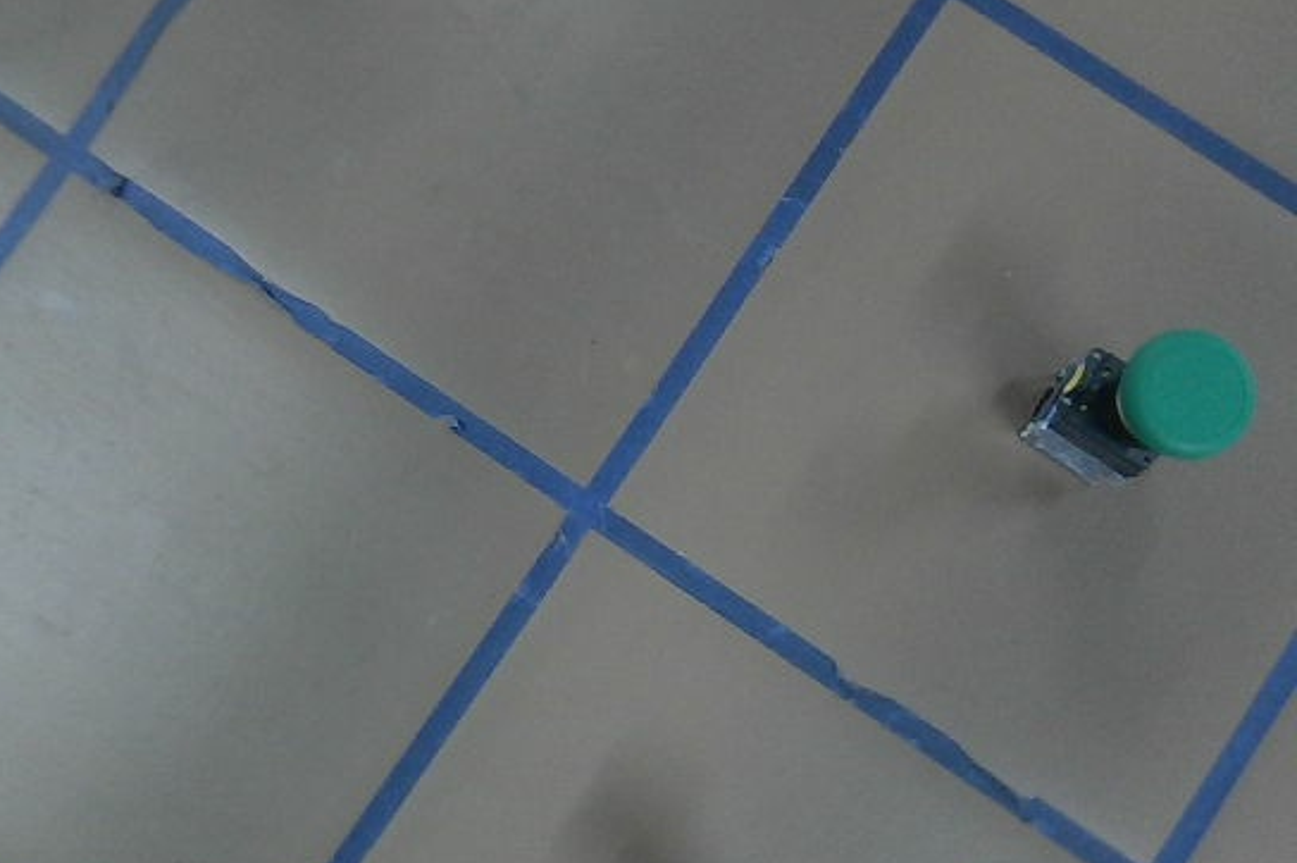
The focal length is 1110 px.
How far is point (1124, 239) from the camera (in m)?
0.40
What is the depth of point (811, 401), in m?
0.40
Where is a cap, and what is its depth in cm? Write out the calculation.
Location: (1188, 389)
Opposite edges: (1187, 332), (1187, 458)
Apparent size = 458 - 332 = 126 px
Actual size ≈ 3.7 cm
Distance from the camera = focal length × actual size / apparent size = 1110 × 3.7 / 126 = 32.6 cm
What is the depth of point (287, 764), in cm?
40.4
